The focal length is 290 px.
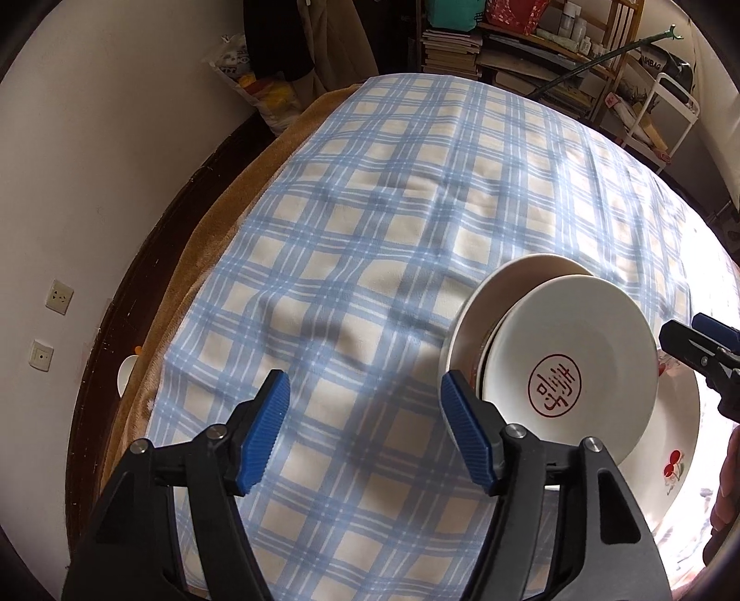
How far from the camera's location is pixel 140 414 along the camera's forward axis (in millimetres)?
197

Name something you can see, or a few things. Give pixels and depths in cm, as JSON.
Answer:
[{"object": "larger white bowl", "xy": [490, 296], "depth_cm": 13.8}]

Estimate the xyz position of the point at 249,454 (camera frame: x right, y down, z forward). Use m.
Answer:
(-0.032, 0.042, 0.065)

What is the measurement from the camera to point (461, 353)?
0.435ft

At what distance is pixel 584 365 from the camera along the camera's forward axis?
0.124 meters

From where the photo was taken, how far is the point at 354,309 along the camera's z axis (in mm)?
201

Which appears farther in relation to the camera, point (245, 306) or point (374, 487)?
point (245, 306)

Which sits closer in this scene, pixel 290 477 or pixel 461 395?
pixel 461 395

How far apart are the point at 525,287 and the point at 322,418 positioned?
0.491 feet

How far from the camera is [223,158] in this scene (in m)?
0.865

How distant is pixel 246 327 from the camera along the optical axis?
216 mm

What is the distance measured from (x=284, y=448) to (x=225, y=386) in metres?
0.071

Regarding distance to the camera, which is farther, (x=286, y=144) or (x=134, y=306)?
(x=134, y=306)

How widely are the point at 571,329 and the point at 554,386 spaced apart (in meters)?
0.033

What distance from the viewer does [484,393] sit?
11.6cm

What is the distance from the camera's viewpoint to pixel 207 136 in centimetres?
76.7

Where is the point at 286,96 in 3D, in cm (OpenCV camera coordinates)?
(-26.4, -67.7, 73.8)

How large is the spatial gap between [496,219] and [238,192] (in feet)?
1.119
